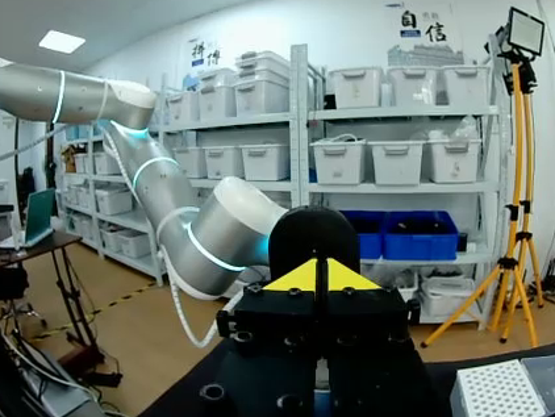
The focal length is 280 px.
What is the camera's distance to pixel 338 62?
186.9cm

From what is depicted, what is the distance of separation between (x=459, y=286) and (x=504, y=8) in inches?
85.46

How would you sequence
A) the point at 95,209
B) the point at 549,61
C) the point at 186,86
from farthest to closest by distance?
the point at 95,209
the point at 186,86
the point at 549,61

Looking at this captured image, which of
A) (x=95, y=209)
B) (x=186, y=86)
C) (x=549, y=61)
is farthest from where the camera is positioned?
(x=95, y=209)

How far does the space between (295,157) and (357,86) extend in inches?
21.34

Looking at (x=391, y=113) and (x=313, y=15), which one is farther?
(x=313, y=15)

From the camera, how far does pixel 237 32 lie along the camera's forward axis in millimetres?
2176

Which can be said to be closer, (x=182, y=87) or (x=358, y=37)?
(x=358, y=37)

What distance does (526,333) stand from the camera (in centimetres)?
104.0

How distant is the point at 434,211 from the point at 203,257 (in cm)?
186.5

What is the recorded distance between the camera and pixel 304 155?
1576mm

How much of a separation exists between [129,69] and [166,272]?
2486 millimetres

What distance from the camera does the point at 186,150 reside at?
6.503 feet

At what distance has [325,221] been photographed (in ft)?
0.653

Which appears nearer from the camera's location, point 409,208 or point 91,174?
point 409,208

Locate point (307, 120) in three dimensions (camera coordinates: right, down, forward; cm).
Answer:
(16.5, -50.5, 153.3)

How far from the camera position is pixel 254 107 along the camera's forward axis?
1672 millimetres

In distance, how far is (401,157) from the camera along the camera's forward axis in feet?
4.164

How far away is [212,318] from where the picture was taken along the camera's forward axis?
6.073 ft

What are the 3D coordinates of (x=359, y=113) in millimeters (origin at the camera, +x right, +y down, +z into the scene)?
(437, -505, 1380)

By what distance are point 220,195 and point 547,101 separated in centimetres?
237.0

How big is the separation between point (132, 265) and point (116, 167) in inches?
39.81

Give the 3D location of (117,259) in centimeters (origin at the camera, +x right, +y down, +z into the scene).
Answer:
(-174.7, 61.7, 263.6)
